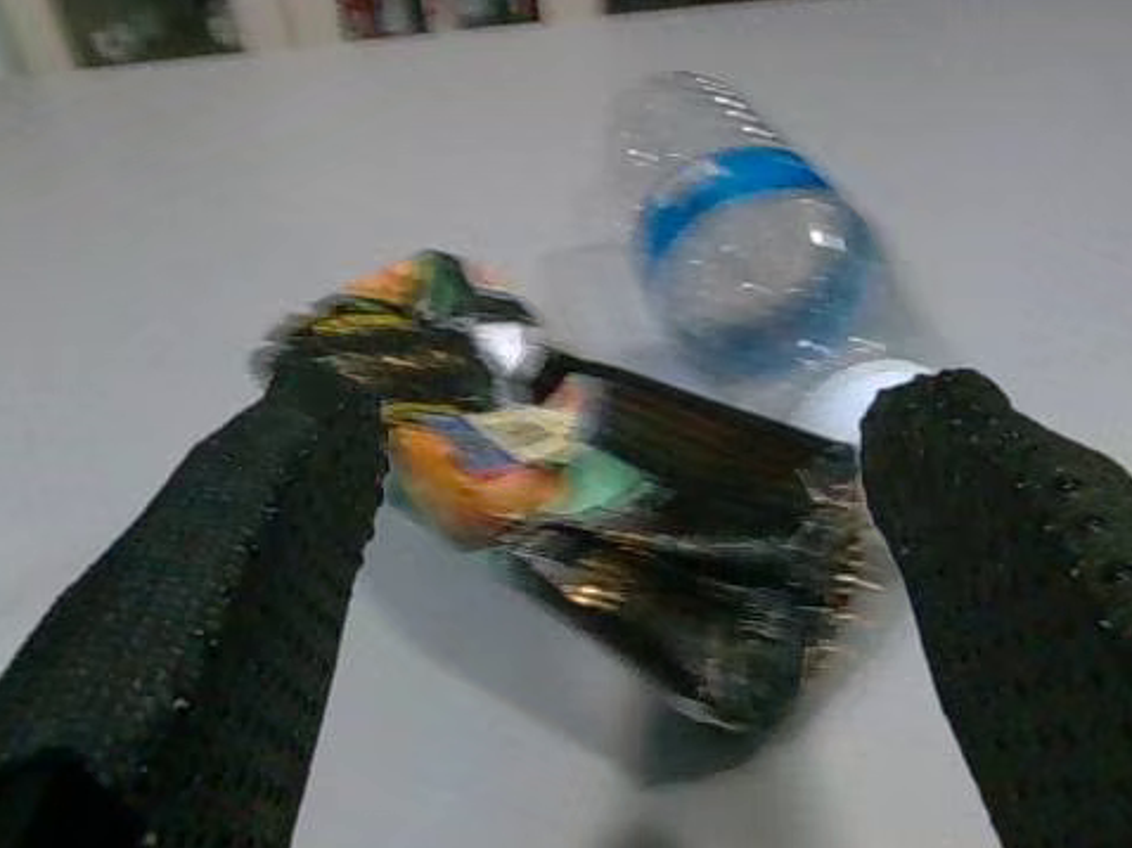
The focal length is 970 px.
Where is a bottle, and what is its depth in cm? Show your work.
Location: (761, 271)
Endpoints: (668, 327), (829, 184)
Span in the image = √((829 - 668)² + (327 - 184)²) = 215 px
True span ≈ 5.1 cm
Distance from the camera = focal length × true span / span in the image = 970 × 5.1 / 215 = 23.0 cm
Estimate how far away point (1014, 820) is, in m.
0.076
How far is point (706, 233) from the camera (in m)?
0.229
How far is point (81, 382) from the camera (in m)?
0.290
